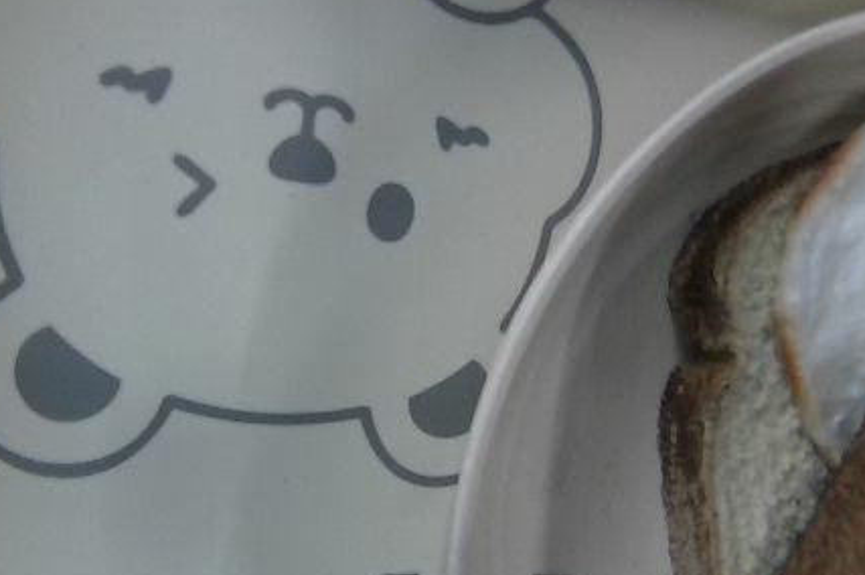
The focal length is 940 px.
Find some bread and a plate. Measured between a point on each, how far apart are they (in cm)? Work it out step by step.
Bread: pixel (736, 511), depth ≈ 18.0 cm
Plate: pixel (562, 499), depth ≈ 18.5 cm
Gap across the image ≈ 3.2 cm
Depth gap = 18.5 - 18.0 = 0.5 cm
Total distance = sqrt(gap across the image^2 + depth gap^2) = sqrt(3.2^2 + 0.5^2) = 3.2 cm
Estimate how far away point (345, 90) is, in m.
0.166
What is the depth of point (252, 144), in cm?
16.2
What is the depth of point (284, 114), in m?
0.163
